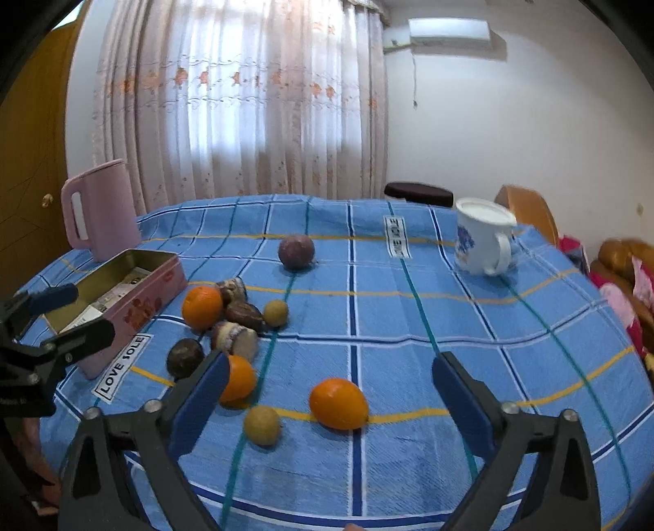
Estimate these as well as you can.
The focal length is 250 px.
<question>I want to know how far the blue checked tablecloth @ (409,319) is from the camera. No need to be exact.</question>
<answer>roughly 25 centimetres</answer>
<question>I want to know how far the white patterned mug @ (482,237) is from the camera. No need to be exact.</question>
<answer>roughly 30 centimetres</answer>
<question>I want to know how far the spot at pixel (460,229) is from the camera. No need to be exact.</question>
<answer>roughly 33 centimetres</answer>
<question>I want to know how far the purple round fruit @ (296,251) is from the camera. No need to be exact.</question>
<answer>roughly 33 centimetres</answer>
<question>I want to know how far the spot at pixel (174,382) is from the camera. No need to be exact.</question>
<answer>roughly 17 centimetres</answer>
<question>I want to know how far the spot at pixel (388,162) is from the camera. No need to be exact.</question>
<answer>roughly 235 centimetres</answer>
